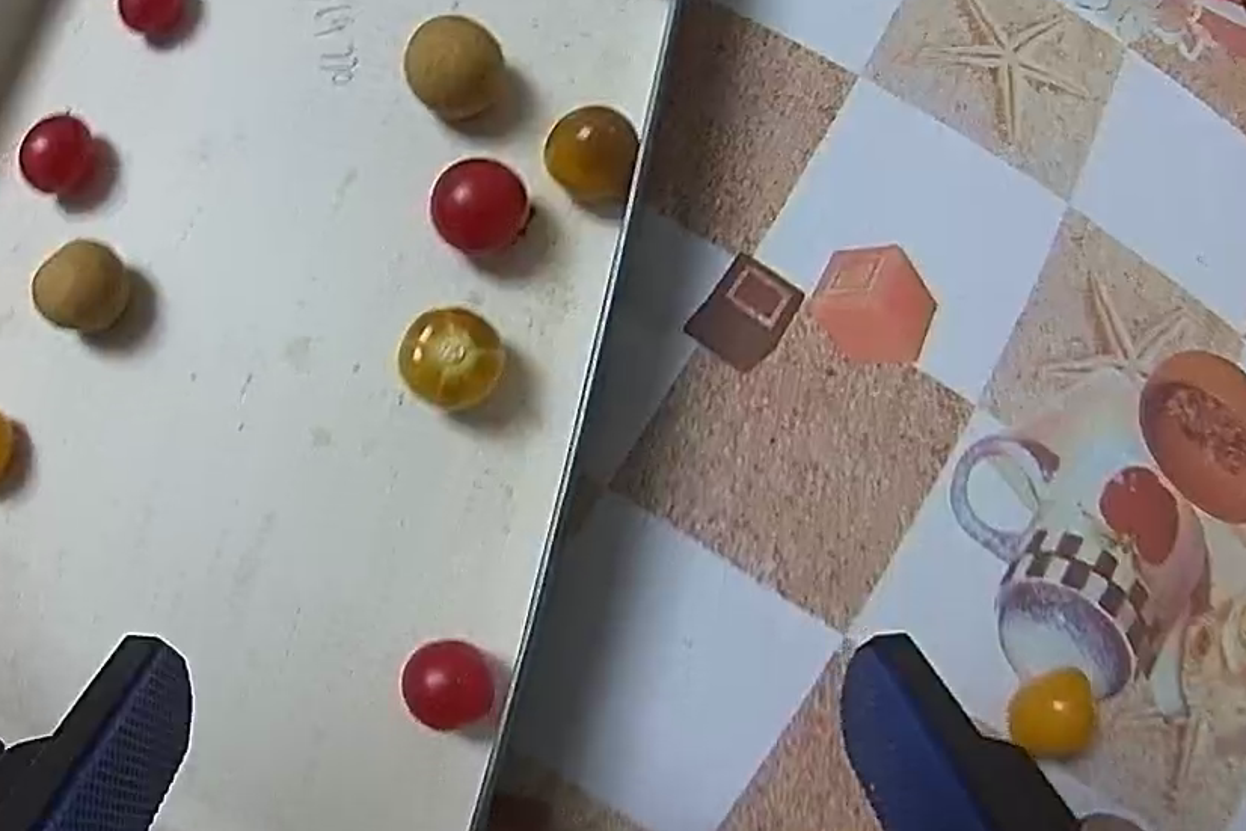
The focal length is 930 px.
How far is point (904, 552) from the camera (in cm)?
20.1
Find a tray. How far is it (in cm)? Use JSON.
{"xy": [237, 484], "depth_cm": 21.7}
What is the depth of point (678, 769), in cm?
19.9
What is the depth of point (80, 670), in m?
0.213
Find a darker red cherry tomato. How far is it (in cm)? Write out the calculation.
Location: (447, 680)
Edge pixels: (405, 699), (489, 668)
Span in pixels = sqrt((489 - 405)**2 + (699 - 668)**2) = 90 px
Real span ~ 1.9 cm
Distance = focal length * real span / span in pixels = 930 * 1.9 / 90 = 19.6 cm
